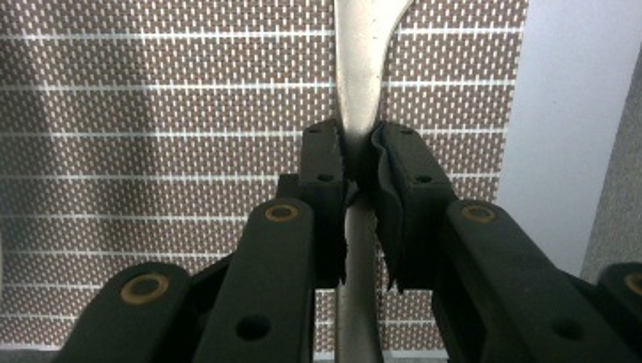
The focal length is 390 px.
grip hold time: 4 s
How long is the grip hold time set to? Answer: 4 seconds
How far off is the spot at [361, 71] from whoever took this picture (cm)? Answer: 9.2 centimeters
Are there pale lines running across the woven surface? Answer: Yes, several pale lines run across it.
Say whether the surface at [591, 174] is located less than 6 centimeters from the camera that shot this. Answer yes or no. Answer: No
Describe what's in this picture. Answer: A dark two-jaw gripper is closed around a long, shiny metal utensil over a brown-and-white woven surface with pale stripes.
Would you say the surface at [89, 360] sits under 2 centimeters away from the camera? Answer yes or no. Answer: No
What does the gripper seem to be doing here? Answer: Grasping a metal utensil
